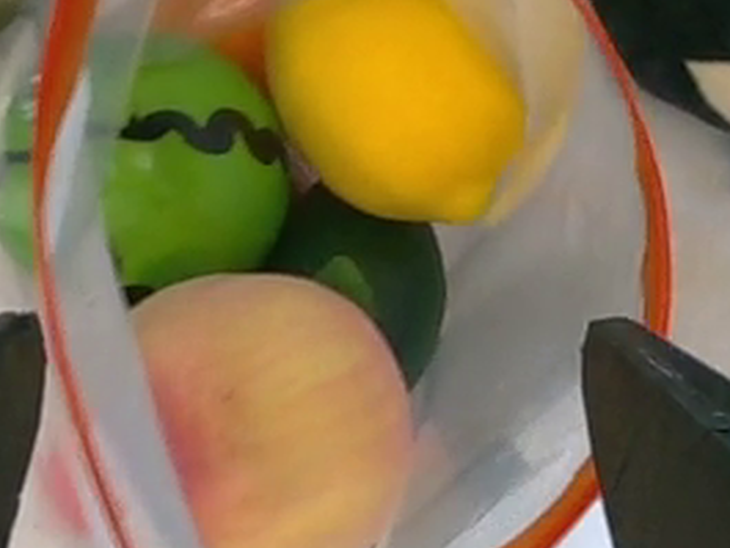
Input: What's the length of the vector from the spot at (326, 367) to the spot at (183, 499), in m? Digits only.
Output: 0.043
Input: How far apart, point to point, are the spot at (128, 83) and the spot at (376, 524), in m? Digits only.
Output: 0.125
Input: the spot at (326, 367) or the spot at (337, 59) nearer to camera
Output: spot at (326, 367)
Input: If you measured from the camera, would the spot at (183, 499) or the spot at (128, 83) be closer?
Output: spot at (183, 499)
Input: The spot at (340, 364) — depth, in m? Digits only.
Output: 0.247
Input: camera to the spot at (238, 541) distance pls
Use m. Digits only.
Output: 0.235
